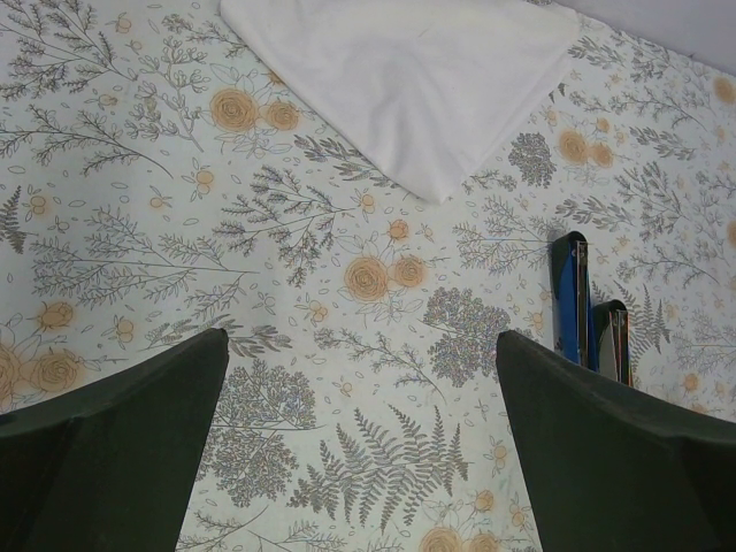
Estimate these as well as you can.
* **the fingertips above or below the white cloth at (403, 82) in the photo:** Below.
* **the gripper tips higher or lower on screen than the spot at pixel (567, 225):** Lower.
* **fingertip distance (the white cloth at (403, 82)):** 13.4 in.
